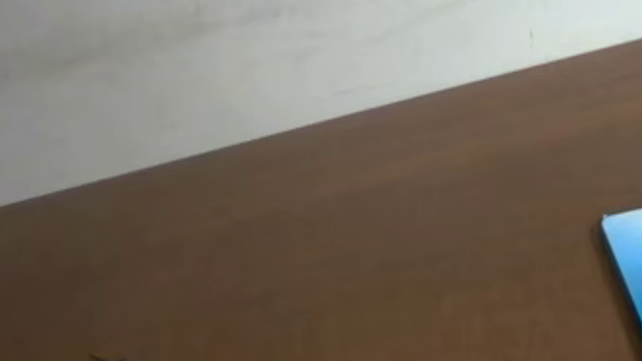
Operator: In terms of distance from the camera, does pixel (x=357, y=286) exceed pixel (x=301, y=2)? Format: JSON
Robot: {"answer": false}
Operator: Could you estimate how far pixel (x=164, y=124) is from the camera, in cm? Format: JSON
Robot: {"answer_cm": 66.6}
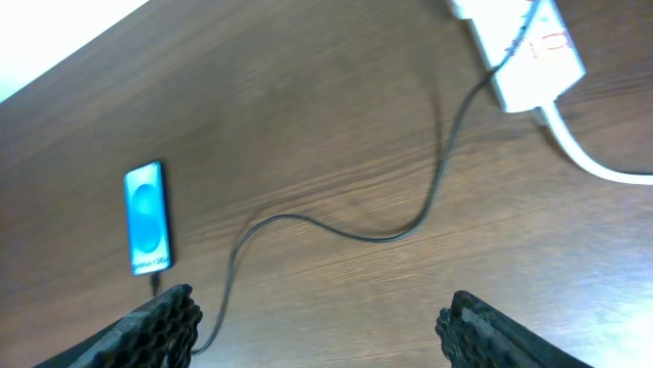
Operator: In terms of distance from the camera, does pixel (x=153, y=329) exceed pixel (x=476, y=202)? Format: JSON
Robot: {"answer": false}
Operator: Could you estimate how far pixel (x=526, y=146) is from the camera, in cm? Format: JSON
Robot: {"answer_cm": 32.6}
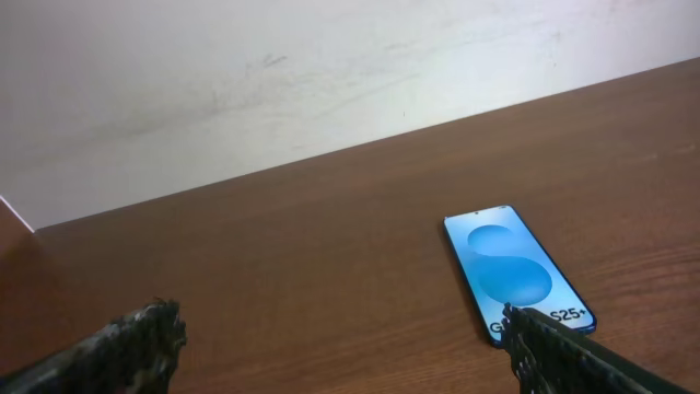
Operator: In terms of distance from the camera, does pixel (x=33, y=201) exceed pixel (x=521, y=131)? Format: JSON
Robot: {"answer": true}
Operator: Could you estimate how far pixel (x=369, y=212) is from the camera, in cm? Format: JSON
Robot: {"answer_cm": 45.0}
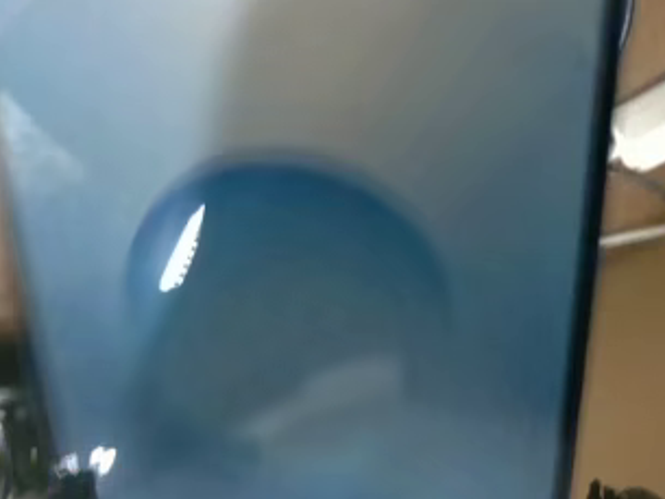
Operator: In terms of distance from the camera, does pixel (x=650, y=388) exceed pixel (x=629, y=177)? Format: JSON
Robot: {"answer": true}
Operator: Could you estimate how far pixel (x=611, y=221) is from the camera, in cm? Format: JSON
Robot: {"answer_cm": 60.9}
